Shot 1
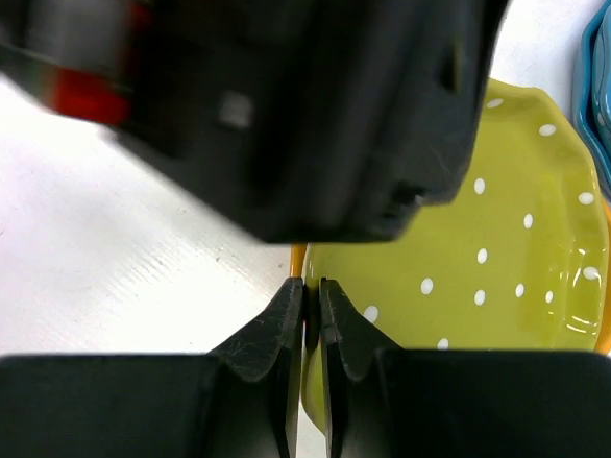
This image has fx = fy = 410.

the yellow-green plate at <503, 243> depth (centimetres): 19.6
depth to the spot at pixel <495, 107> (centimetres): 18.2
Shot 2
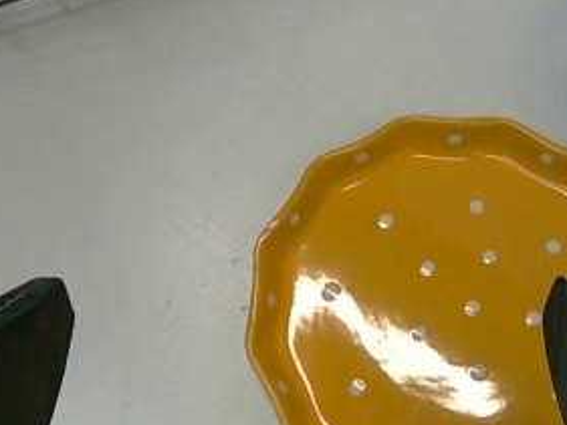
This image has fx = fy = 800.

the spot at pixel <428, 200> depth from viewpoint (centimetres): 39.8
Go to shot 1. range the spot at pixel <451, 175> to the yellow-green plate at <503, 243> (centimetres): 13.2
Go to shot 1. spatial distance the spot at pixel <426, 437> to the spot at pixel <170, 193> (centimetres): 24.9
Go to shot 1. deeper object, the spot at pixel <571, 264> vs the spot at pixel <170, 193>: spot at pixel <170, 193>
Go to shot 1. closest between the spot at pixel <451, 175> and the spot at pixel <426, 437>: spot at pixel <426, 437>
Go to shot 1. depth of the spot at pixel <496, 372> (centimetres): 3.2
